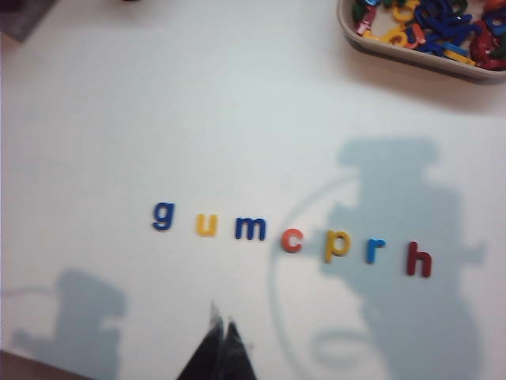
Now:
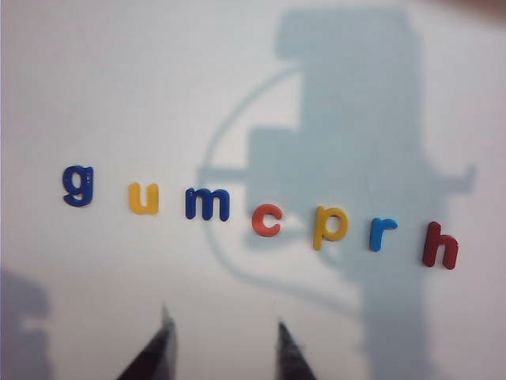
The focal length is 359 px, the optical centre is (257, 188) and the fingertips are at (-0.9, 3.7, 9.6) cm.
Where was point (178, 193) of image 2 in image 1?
[230, 221]
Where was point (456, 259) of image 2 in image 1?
[431, 269]
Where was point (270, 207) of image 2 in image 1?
[294, 231]
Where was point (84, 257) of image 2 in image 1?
[159, 268]
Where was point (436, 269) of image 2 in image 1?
[416, 278]
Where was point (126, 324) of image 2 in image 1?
[183, 321]
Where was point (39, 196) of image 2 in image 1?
[134, 224]
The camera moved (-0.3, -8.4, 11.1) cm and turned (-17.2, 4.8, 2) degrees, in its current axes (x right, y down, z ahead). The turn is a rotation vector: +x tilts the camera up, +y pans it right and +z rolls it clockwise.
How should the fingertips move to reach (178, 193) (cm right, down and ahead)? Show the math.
Match in image 1: (230, 221)
Lens distortion: small
With the camera's turn undone = (230, 221) rotated by (17.2, -4.8, -2) degrees = (198, 113)
Shift in y = 113 − 193 = -80 px
Pixels from centre = 113 − 188 = -75 px
Depth = (focal length × move down − pixels from centre × move ahead) / shift = (359 × (-8.4) − (-75) × 11.1) / (-80) = (-3015.6 − (-832.5)) / (-80) = -2183.1 / (-80) = 27.3 cm
Right of the camera = (x − centre x) × depth / focal length = (178 − 257) × 27.3 / 359 = -6.0 cm
Down from the camera = (y − centre y) × depth / focal length = (193 − 188) × 27.3 / 359 = 0.4 cm
From the fingertips = (right, down, depth) − fingertips = (-6.0, 0.4, 27.3) − (-0.9, 3.7, 9.6) = (-5.1, -3.3, 17.7) cm
Is that point where the fingertips would close? no
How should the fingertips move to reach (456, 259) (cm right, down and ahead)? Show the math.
Match in image 1: (431, 269)
Lens distortion: small
With the camera's turn undone = (431, 269) rotated by (17.2, -4.8, -2) degrees = (393, 154)
Shift in y = 154 − 259 = -105 px
Pixels from centre = 154 − 188 = -34 px
Depth = (focal length × move down − pixels from centre × move ahead) / shift = (359 × (-8.4) − (-34) × 11.1) / (-105) = (-3015.6 − (-377.4)) / (-105) = -2638.2 / (-105) = 25.1 cm
Right of the camera = (x − centre x) × depth / focal length = (456 − 257) × 25.1 / 359 = 13.9 cm
Down from the camera = (y − centre y) × depth / focal length = (259 − 188) × 25.1 / 359 = 5.0 cm
From the fingertips = (right, down, depth) − fingertips = (13.9, 5.0, 25.1) − (-0.9, 3.7, 9.6) = (14.8, 1.3, 15.5) cm
Is that point where the fingertips would close? no
